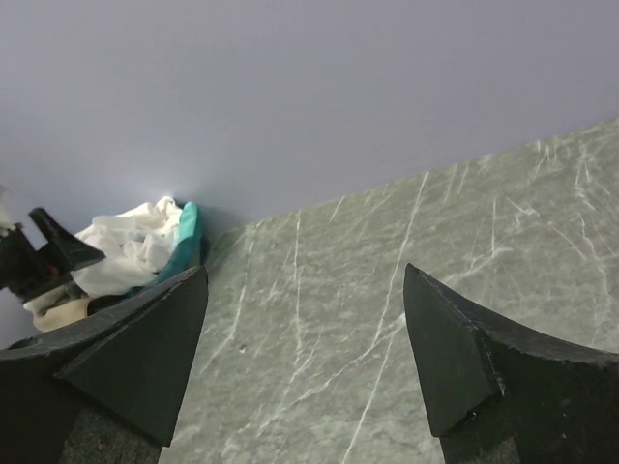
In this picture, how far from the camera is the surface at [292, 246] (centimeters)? 65.1 cm
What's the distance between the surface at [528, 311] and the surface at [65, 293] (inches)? 30.5 in
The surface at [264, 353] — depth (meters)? 0.512 m
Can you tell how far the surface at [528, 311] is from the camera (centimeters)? 38.4 cm
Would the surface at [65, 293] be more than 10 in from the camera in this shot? yes
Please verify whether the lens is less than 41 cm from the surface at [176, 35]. no
